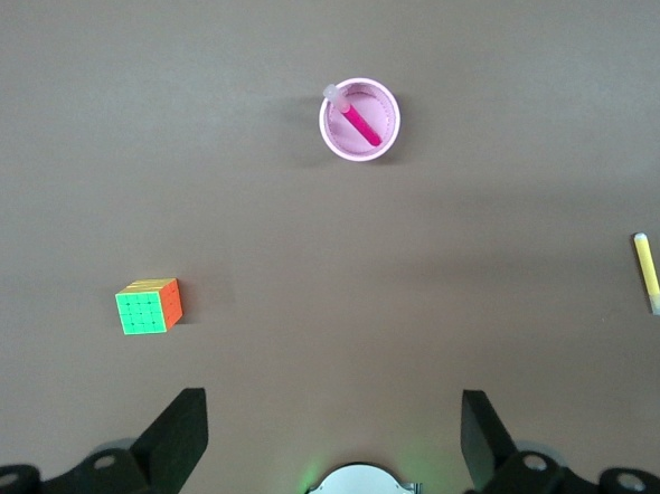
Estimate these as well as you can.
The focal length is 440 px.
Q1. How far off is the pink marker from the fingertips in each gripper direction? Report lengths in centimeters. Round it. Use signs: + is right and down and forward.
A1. [-2, -21, 32]

